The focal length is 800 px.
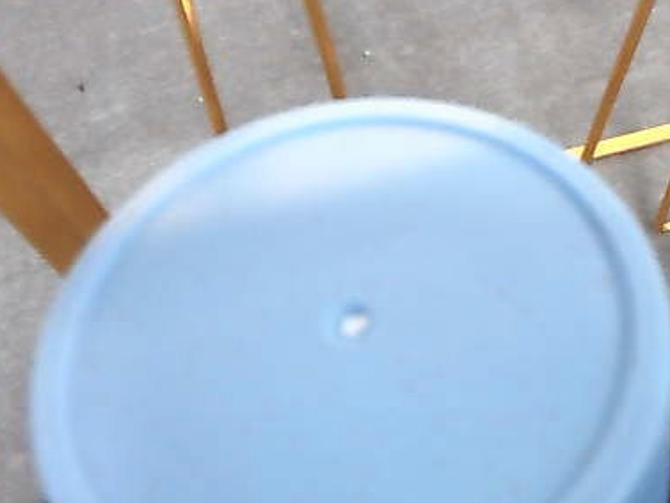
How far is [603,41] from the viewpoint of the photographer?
0.284m

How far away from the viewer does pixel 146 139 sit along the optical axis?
29.0 cm

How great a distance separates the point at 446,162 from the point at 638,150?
0.643ft

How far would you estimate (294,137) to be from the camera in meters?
0.092

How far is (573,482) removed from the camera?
0.211 feet

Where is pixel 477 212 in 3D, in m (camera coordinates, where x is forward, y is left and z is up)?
(0.082, -0.015, 0.004)

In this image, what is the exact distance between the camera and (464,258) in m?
0.079

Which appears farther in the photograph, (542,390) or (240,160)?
(240,160)

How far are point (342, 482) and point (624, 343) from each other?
0.092 ft

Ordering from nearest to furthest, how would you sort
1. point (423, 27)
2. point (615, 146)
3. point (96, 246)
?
point (96, 246) < point (615, 146) < point (423, 27)

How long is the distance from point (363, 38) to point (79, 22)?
11.0cm

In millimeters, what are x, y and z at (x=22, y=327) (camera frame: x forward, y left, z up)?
(258, 95, -24)

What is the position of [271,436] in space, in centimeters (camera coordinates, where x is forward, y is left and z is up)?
(7.1, 0.6, -1.6)

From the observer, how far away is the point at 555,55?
0.283 meters

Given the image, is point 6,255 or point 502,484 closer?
point 502,484

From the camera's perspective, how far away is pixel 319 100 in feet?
0.946

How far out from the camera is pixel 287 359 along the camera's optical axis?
76 millimetres

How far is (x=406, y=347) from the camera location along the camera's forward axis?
0.074 m

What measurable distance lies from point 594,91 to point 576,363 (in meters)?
0.224

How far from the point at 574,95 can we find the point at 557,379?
223mm

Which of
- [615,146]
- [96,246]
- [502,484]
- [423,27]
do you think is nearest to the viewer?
[502,484]

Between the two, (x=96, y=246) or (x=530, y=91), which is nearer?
(x=96, y=246)

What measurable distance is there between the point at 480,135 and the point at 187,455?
45 mm
